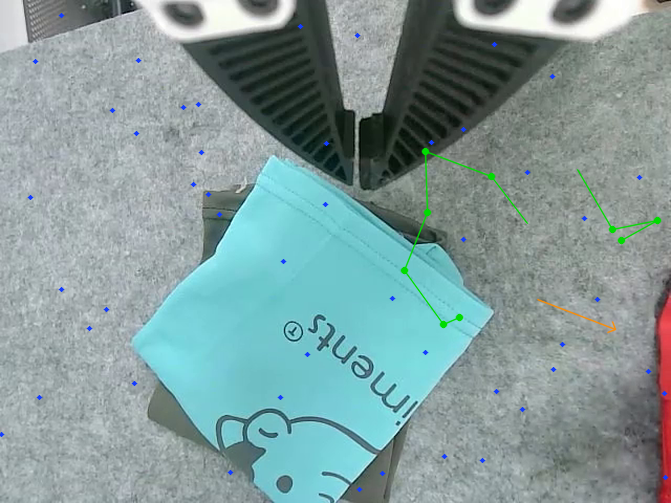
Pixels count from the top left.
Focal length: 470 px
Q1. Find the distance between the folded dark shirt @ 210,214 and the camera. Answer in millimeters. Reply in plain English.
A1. Depth: 301mm.

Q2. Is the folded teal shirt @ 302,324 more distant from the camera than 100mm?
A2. yes

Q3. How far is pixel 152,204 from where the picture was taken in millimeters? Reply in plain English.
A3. Estimated at 341mm.

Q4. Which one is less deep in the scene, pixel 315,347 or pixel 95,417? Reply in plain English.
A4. The closer one is pixel 315,347.

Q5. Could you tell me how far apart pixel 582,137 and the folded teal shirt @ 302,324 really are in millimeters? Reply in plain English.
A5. Somewhere around 189mm.

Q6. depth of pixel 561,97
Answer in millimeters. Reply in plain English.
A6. Depth: 270mm.

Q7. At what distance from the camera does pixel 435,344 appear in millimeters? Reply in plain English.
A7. Around 244mm.

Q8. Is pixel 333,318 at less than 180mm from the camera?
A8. no

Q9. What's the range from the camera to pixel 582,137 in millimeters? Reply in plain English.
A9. Estimated at 267mm.

